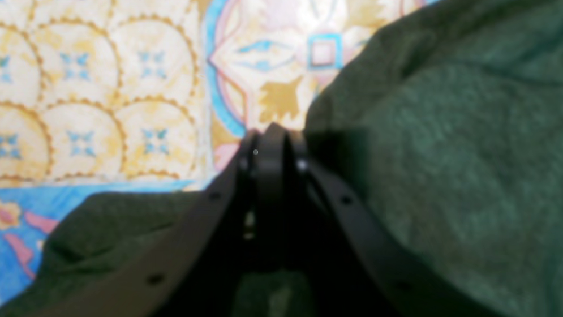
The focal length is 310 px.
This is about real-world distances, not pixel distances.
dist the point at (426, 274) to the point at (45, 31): 14.0 cm.
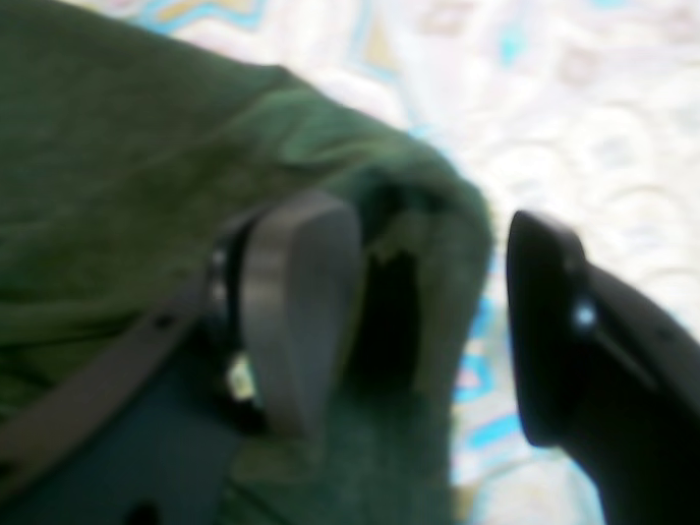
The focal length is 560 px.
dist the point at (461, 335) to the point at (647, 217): 6.9 cm.
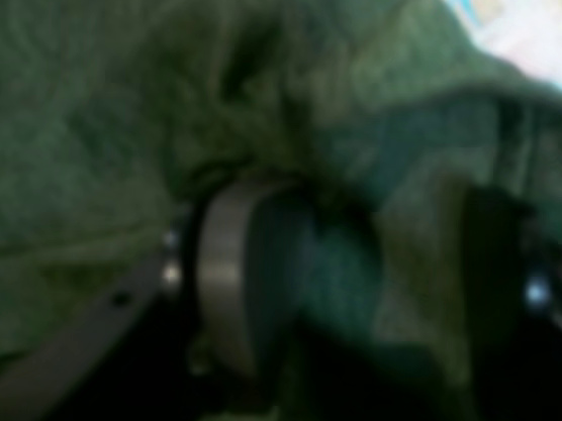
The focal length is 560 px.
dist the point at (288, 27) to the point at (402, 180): 3.5 cm.
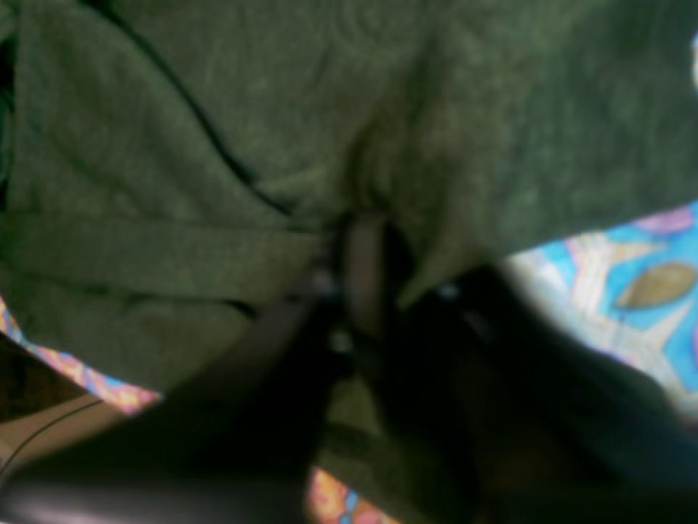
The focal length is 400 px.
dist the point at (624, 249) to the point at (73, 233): 20.2 cm.
